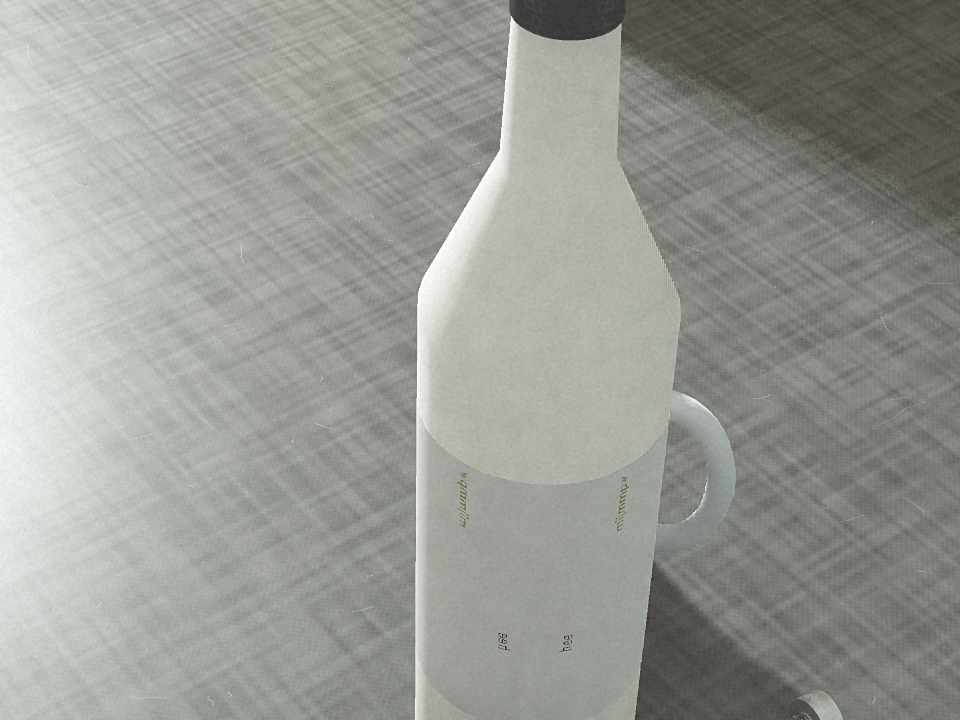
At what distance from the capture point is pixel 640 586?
64.9cm

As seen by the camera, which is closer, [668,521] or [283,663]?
[283,663]

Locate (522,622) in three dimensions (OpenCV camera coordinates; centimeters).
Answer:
(1.3, 8.0, 63.3)

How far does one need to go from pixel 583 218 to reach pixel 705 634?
0.801 ft

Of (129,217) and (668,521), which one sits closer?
(668,521)

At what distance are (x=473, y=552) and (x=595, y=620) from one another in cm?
4.7

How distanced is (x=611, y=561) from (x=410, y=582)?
0.520 feet

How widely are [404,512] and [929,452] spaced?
211 millimetres

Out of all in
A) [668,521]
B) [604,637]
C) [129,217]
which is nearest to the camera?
[604,637]

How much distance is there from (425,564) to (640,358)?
11.4cm

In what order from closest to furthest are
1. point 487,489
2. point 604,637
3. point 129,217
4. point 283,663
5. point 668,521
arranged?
point 487,489 → point 604,637 → point 283,663 → point 668,521 → point 129,217

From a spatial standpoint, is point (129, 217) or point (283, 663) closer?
point (283, 663)

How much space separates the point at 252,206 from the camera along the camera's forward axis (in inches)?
36.91

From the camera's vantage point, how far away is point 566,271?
1.838ft

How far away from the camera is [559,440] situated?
0.583 metres

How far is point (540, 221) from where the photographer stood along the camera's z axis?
55.6 cm

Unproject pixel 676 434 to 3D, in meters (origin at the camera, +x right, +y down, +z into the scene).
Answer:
(0.079, 0.030, 0.831)

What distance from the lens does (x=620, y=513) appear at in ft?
2.010

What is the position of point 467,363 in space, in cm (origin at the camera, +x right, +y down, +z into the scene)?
(-0.3, 0.1, 57.6)

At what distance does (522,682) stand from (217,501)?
19.0 cm

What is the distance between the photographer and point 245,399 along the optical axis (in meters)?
0.840

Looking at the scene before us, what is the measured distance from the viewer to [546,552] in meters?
0.613

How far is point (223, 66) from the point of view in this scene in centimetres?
102.3
